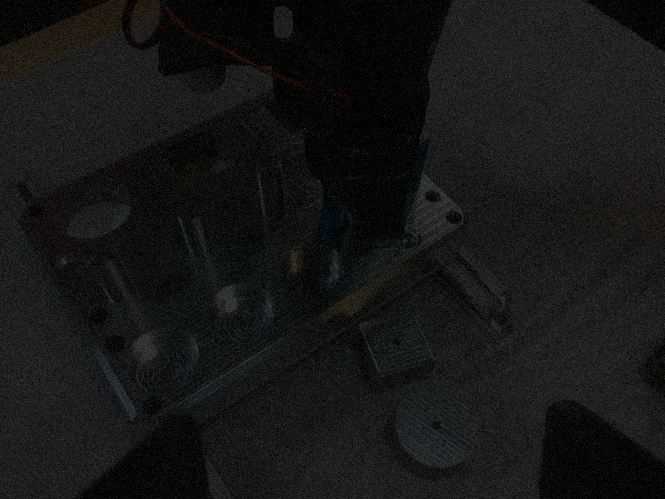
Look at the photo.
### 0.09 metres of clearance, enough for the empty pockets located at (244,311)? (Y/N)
Y

